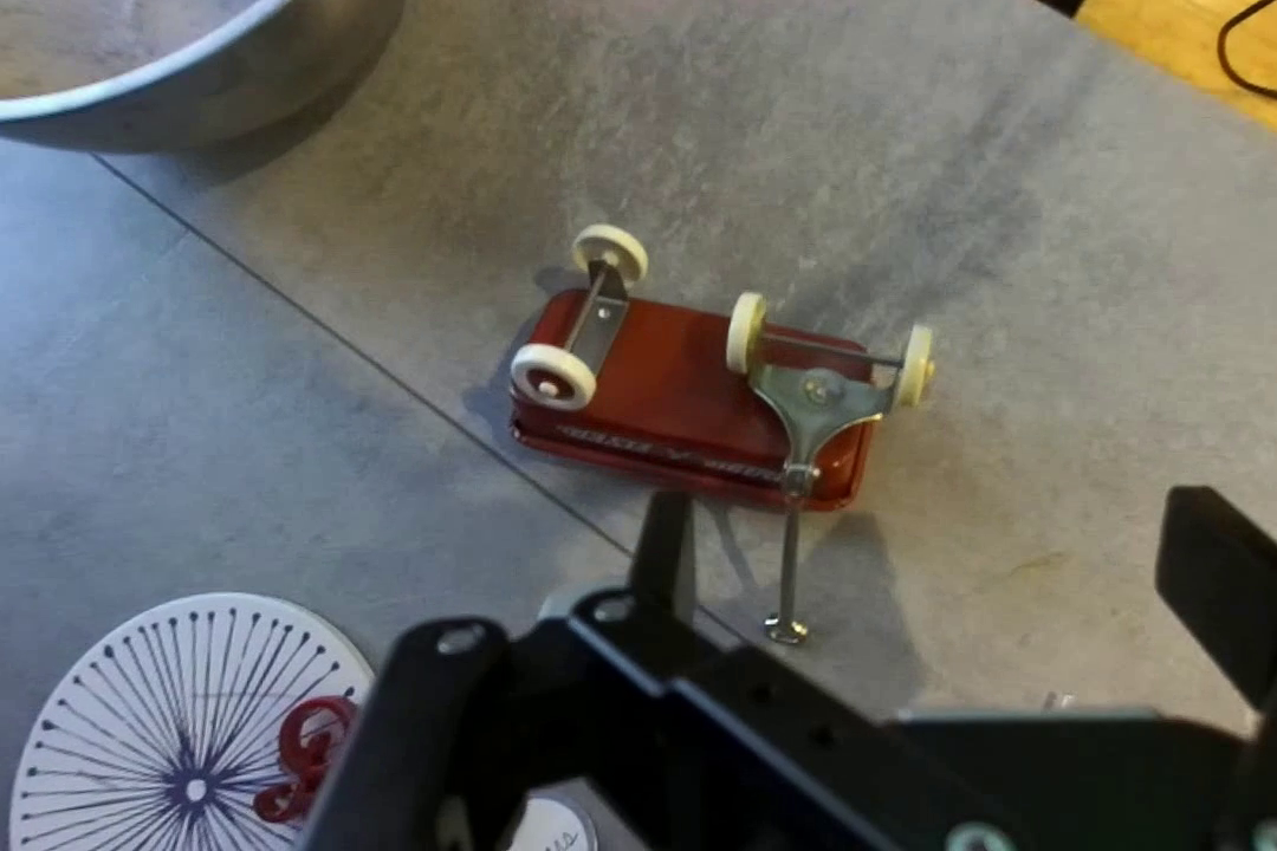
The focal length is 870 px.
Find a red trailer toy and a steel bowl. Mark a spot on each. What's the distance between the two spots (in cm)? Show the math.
Red trailer toy: pixel (680, 371), depth ≈ 23.2 cm
Steel bowl: pixel (237, 112), depth ≈ 24.0 cm
Offset in the image plane ≈ 14.3 cm
Depth offset = 24.0 - 23.2 = 0.8 cm
Total distance = sqrt(offset in the image plane^2 + depth offset^2) = sqrt(14.3^2 + 0.8^2) = 14.3 cm
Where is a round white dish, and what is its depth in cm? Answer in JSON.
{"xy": [131, 734], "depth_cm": 23.3}
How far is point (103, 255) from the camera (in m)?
0.280
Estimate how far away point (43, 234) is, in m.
0.283
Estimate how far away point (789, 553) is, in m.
0.238
